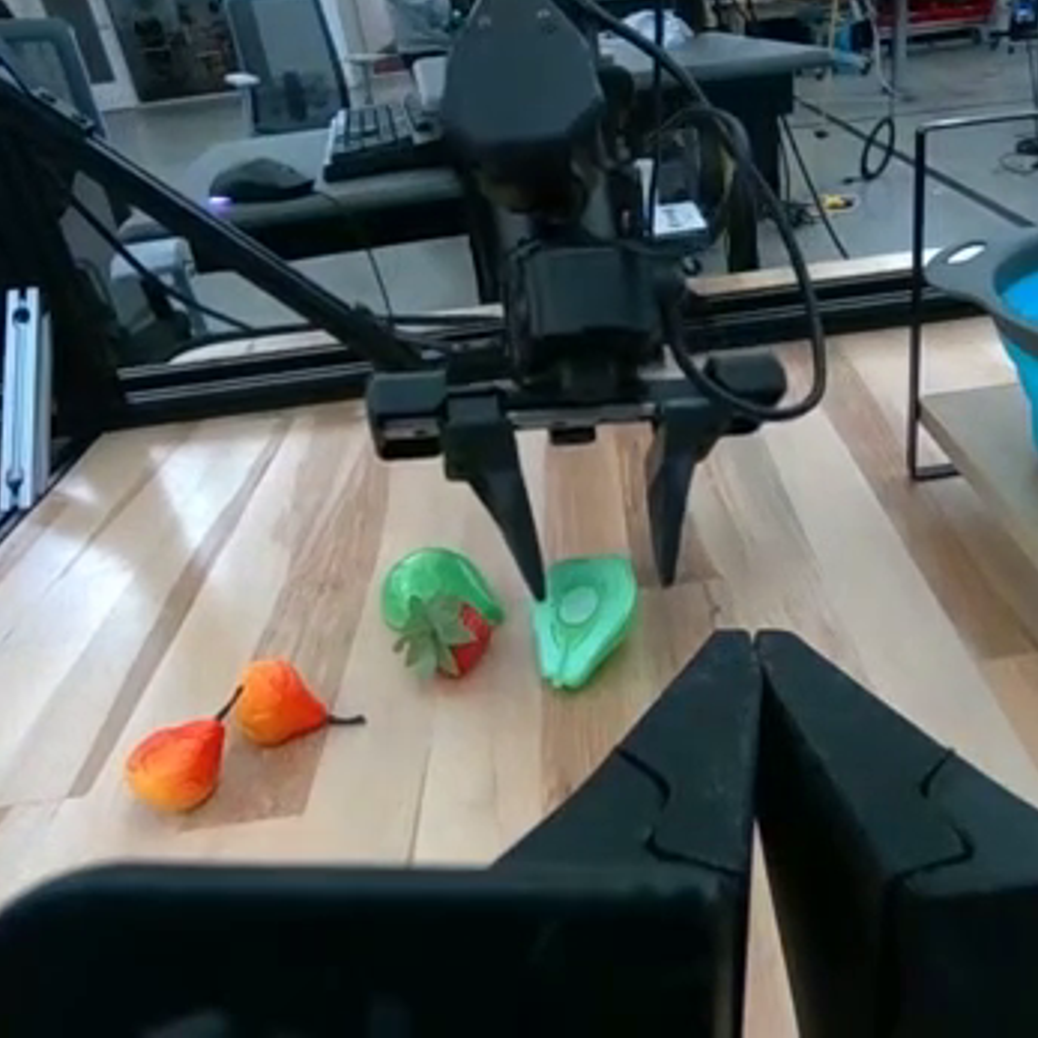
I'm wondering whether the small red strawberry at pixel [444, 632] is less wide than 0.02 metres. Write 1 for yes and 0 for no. 0
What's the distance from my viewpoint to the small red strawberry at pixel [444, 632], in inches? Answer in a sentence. Relative to the camera, the small red strawberry at pixel [444, 632] sits at a depth of 16.0 inches.
